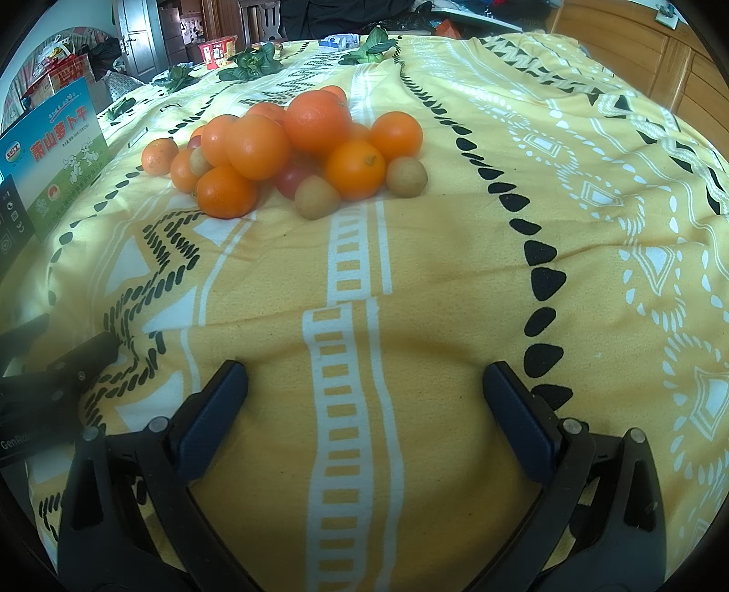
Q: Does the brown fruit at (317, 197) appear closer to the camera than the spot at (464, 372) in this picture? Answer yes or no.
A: no
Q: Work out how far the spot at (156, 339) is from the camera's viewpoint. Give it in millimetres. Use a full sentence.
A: Along the camera's viewing axis, the spot at (156, 339) is 100 millimetres out.
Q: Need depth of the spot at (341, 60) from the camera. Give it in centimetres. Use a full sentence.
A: The camera sees the spot at (341, 60) at a depth of 44.9 centimetres.
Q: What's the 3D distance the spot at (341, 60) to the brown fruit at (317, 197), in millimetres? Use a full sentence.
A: The spot at (341, 60) and the brown fruit at (317, 197) are 538 millimetres apart.
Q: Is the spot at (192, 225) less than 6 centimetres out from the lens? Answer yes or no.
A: no
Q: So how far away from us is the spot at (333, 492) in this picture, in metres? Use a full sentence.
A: Seen from the camera, the spot at (333, 492) lies at a depth of 0.067 metres.
